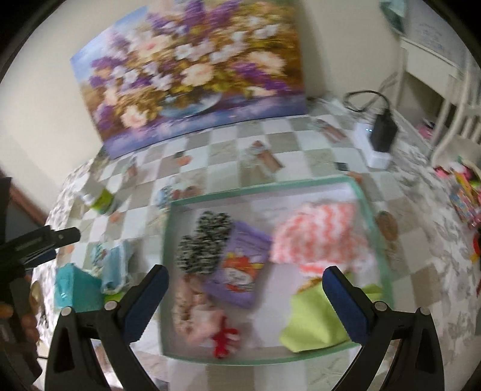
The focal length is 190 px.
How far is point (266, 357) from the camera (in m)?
0.17
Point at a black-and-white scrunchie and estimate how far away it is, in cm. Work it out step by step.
Location: (204, 244)
Opposite edges: (186, 235), (223, 250)
Span in the image = √((223 - 186)² + (250 - 235)²) = 40 px
True span ≈ 5.3 cm
Distance = focal length · true span / span in the image = 190 · 5.3 / 40 = 25.2 cm
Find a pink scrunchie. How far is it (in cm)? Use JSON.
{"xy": [195, 313], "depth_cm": 18.4}
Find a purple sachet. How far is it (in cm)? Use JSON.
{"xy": [240, 274], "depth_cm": 21.1}
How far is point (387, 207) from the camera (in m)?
0.25
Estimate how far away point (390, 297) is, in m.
0.16
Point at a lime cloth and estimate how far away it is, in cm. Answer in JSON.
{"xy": [313, 325], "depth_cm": 17.4}
